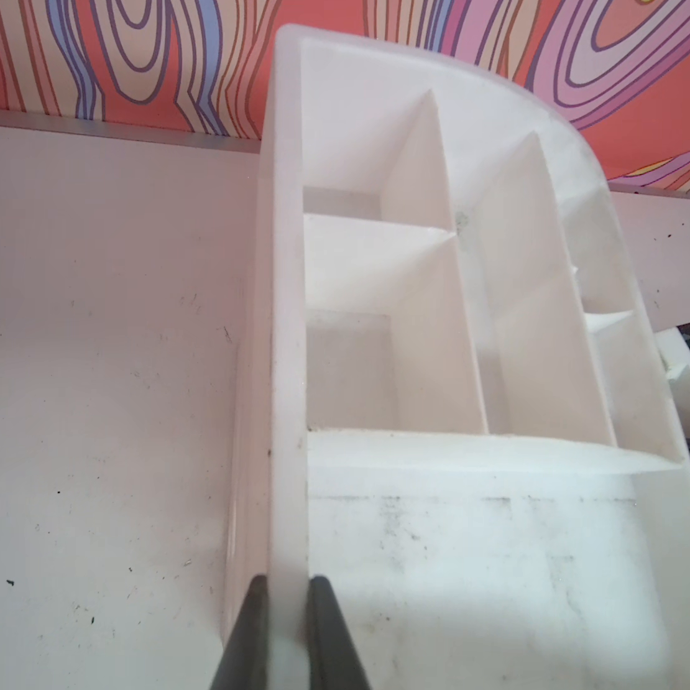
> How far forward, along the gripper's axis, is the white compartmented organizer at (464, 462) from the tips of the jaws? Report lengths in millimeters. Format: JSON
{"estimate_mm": 56}
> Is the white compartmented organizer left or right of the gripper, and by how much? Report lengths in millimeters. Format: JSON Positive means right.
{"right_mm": 63}
